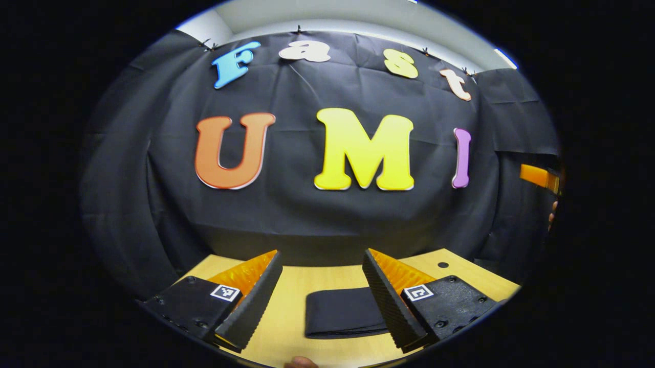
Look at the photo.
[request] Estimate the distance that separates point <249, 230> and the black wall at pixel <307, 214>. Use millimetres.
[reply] About 206 mm.
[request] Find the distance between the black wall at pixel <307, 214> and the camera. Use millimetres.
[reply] It's roughly 491 mm from the lens.
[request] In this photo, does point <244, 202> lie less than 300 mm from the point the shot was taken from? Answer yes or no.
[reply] No.
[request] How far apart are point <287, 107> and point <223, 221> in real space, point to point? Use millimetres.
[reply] Just about 495 mm.
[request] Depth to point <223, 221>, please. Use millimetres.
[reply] That's 474 mm.
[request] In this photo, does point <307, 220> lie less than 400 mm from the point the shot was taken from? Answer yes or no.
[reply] No.
